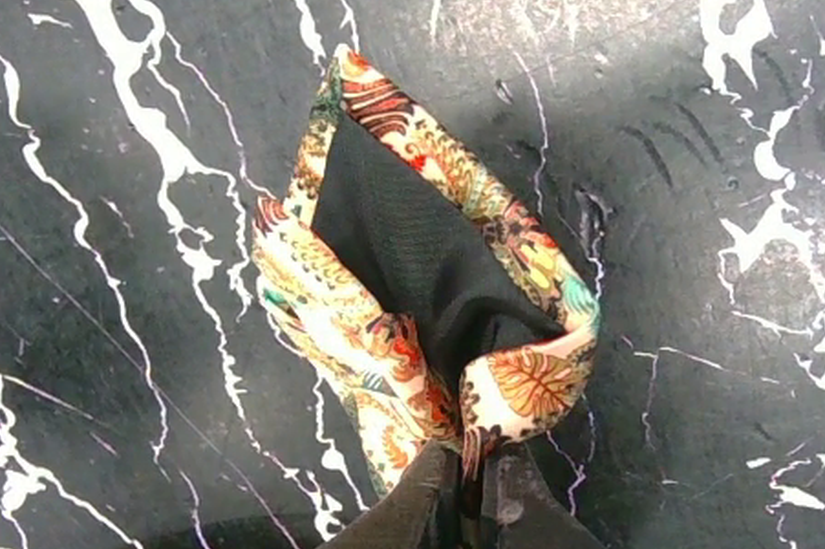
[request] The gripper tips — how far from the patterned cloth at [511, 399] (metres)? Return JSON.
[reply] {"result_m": 0.023}
